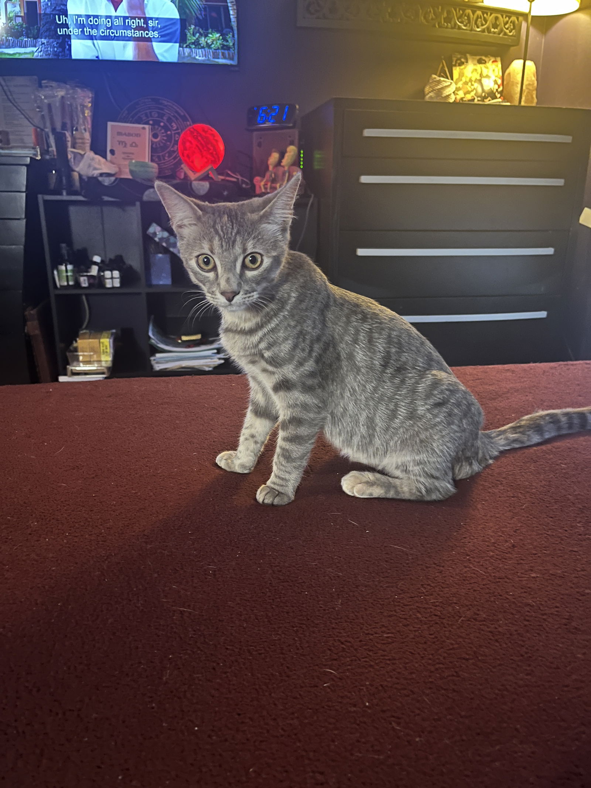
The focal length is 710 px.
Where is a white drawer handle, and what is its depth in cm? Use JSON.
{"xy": [464, 135], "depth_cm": 193.0}
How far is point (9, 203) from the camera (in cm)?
186.8
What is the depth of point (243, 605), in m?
0.90
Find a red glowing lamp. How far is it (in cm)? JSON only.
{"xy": [201, 150], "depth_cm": 213.5}
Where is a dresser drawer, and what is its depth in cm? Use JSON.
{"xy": [455, 196], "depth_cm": 197.6}
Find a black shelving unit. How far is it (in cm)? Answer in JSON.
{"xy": [136, 296], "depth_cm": 222.0}
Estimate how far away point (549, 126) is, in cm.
196.5
